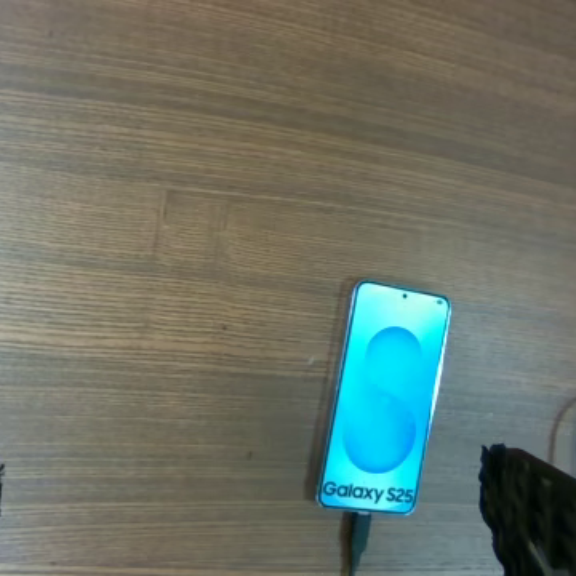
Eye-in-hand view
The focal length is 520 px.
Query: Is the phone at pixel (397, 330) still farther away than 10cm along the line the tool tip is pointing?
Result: yes
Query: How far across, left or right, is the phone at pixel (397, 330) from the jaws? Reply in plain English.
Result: The side offset from the fingertips to the phone at pixel (397, 330) works out to 9.5cm right.
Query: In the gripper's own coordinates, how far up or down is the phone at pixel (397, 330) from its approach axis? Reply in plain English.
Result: The up/down offset of the phone at pixel (397, 330) from the tool axis, in the gripper's frame, is 9.9cm down.
